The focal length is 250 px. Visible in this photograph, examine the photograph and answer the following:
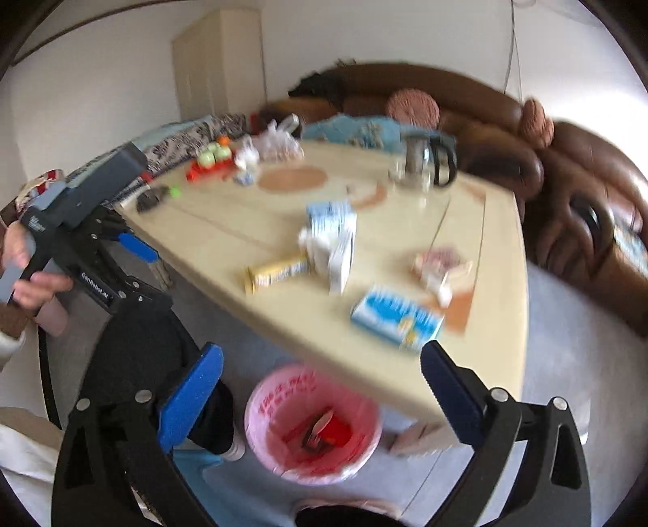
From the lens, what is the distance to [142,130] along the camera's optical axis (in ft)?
7.50

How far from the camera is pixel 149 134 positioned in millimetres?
2064

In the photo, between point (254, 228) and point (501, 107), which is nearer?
point (254, 228)

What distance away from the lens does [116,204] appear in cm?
70.3

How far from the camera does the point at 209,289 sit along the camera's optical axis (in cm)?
40.5

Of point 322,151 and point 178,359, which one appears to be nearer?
point 178,359

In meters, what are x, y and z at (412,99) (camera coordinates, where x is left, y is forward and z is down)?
(-0.607, 1.277, -1.161)

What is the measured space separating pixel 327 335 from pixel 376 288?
4.33 inches

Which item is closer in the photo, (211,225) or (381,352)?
(381,352)

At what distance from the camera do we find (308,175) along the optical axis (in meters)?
0.69

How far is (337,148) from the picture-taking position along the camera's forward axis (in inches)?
34.58

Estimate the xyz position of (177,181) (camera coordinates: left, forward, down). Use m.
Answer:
(0.531, 0.765, -0.340)

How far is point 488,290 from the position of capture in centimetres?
35.3

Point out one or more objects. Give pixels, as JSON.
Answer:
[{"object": "glass pot", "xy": [421, 166]}, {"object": "brown sofa", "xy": [567, 170]}]

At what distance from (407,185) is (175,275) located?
1.10 meters

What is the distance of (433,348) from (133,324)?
0.41 metres

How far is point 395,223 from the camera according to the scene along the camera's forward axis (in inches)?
19.44

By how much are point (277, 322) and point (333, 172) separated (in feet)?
1.73
